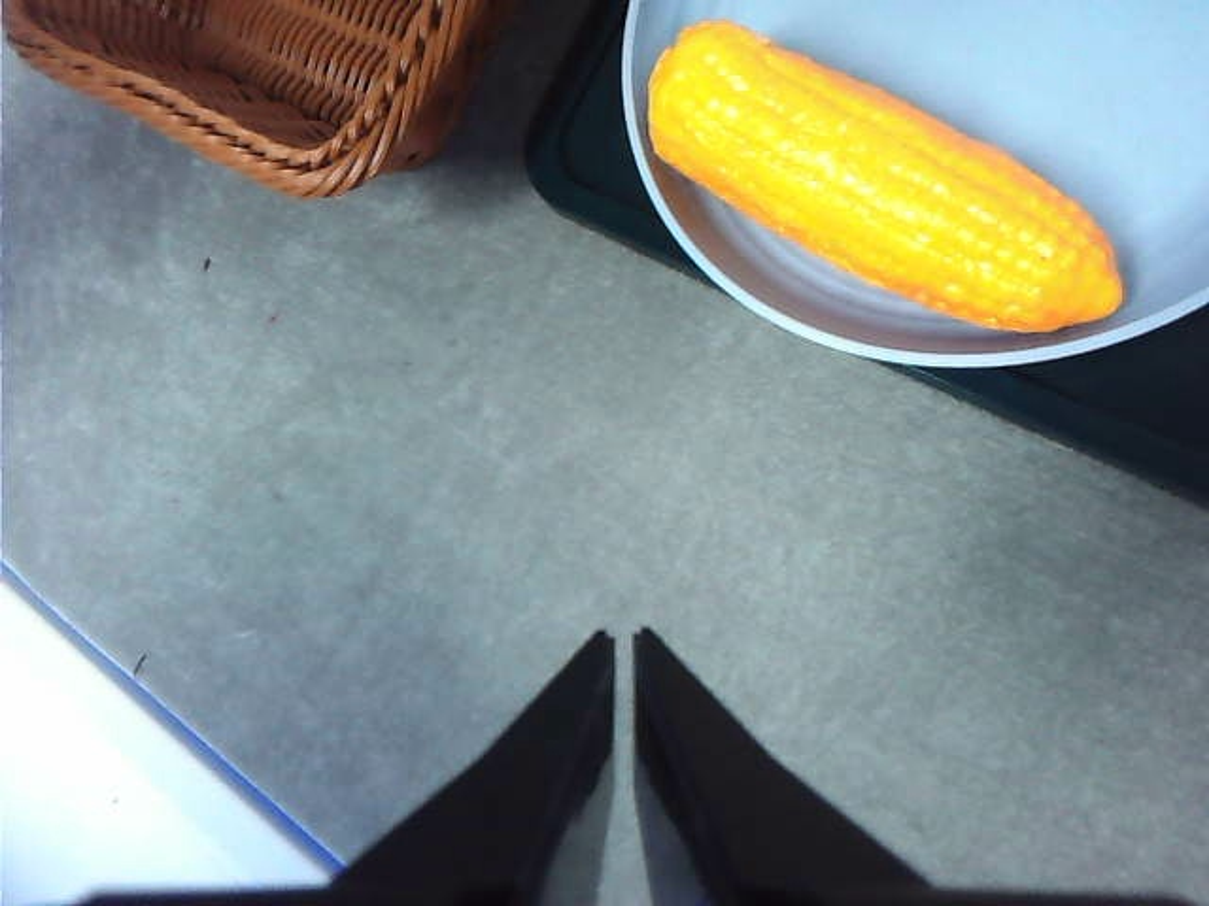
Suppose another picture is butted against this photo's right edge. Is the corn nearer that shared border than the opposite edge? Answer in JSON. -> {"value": "yes"}
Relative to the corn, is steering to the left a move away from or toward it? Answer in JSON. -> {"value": "away from"}
